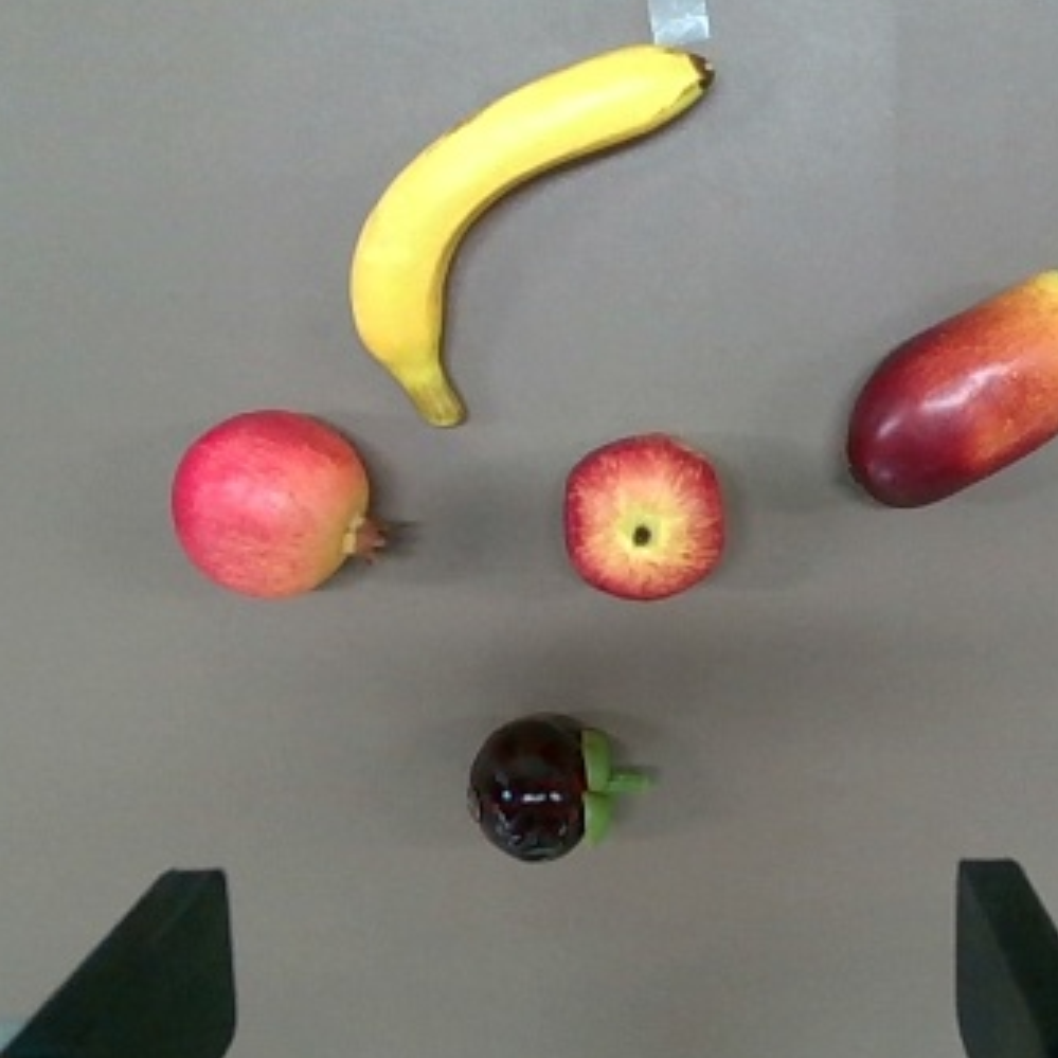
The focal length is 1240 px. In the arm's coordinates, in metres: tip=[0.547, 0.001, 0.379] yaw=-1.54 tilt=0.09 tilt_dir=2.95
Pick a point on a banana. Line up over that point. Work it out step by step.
Banana: pixel (624, 93)
Going straight down, the gripper lands at: (673, 419)
Error right in the picture ≈ -0.015 m
Error up in the picture ≈ 0.137 m
Picture right, in the arm's axes = (cos(yaw), sin(yaw)) = (cos(-1.54), sin(-1.54)) = (0.031, -1.000)
Picture up, in the arm's axes = (-sin(yaw), cos(yaw)) = (1.000, 0.031)
Move = error right · picture right + error up · picture up = -0.015 · (0.031, -1.000) + 0.137 · (1.000, 0.031) = (0.137, 0.019) m
Goal = tip + move = (0.547, 0.001) + (0.137, 0.019) = (0.684, 0.020) m
Distance to move = √(0.137² + 0.019²) = 0.138 m
Lined up to begin with (within 0.02 m)? 0.138 ≥ 0.02, so no
